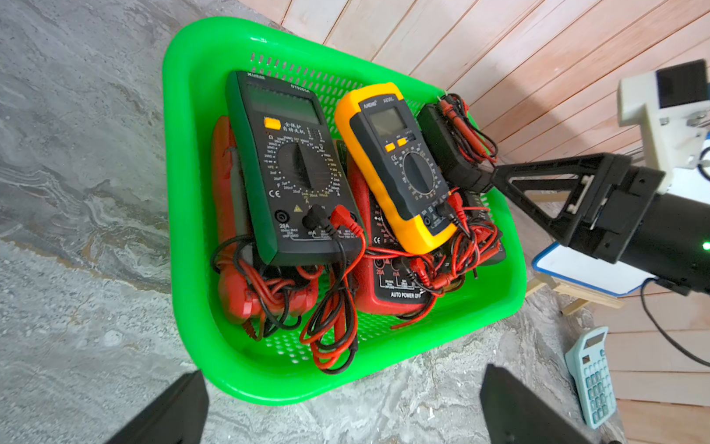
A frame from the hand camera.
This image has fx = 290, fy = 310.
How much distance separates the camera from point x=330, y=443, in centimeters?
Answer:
26.9 cm
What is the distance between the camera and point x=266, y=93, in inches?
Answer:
9.7 in
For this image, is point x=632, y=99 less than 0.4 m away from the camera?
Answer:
yes
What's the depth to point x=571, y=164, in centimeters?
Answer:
22.1 cm
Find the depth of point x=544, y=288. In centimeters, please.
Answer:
57.7 cm
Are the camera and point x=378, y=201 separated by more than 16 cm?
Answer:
yes
